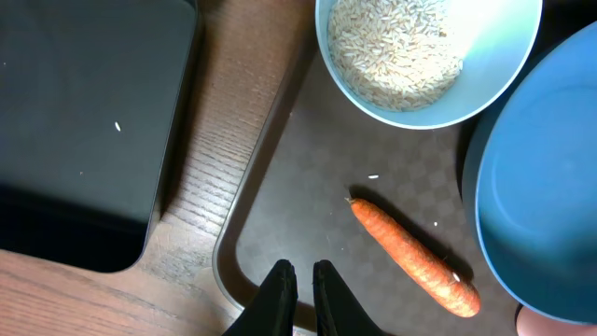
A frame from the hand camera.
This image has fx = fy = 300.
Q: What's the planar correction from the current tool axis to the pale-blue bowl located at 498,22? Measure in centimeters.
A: 12 centimeters right, then 7 centimeters up.
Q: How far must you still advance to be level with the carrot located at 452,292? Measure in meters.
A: About 0.09 meters.
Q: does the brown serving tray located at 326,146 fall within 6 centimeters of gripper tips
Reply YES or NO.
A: NO.
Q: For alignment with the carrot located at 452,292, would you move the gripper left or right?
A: Right.
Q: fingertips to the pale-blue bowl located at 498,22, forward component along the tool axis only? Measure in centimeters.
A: About 12 centimeters.
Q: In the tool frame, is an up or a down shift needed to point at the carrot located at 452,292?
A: Down.
